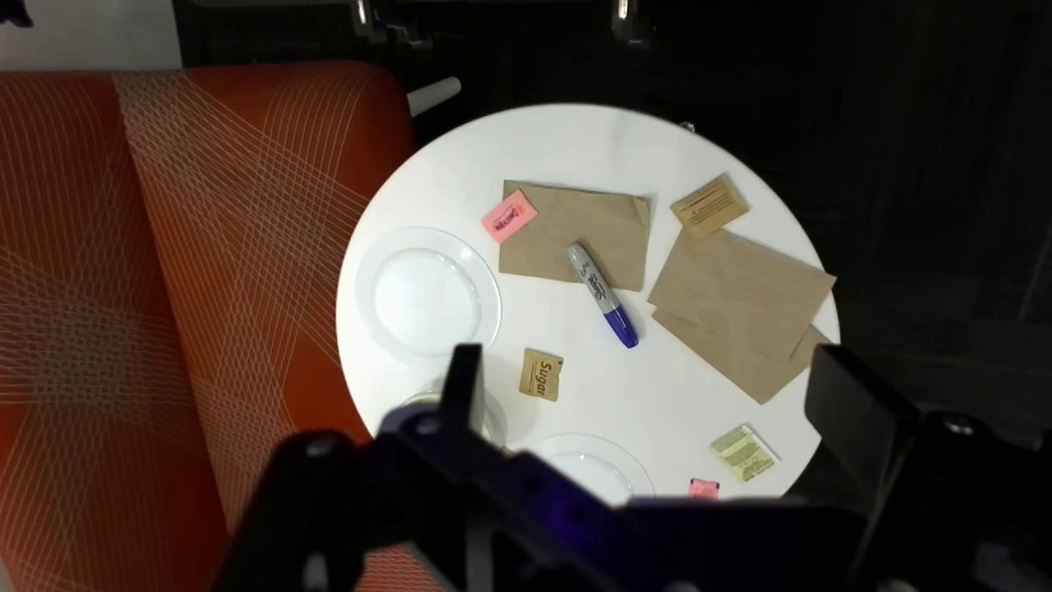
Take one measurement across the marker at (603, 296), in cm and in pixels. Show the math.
Actual span ≈ 14.0 cm
Edges: (571, 244), (635, 346)
Span in the image = √((635 - 571)² + (346 - 244)²) = 120 px
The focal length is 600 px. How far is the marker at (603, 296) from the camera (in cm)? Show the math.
Distance = focal length × actual span / span in the image = 600 × 14.0 / 120 = 70.0 cm
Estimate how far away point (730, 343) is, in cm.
68.0
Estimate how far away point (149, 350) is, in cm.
110.3
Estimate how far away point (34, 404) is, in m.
0.93
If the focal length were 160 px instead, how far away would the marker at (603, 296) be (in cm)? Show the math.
Distance = focal length × actual span / span in the image = 160 × 14.0 / 120 = 18.7 cm
